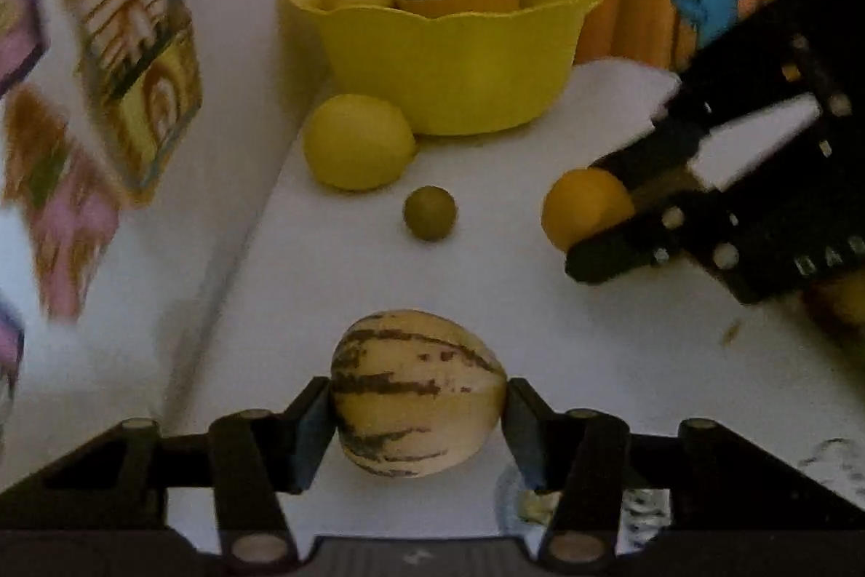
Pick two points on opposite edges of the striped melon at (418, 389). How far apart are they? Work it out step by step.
Real size ≈ 4.8 cm
Endpoints: (418, 310), (418, 477)
Size in the image = 477 - 310 = 167 px
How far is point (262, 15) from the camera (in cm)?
28.5
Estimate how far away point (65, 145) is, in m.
0.121
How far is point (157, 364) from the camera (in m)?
0.164
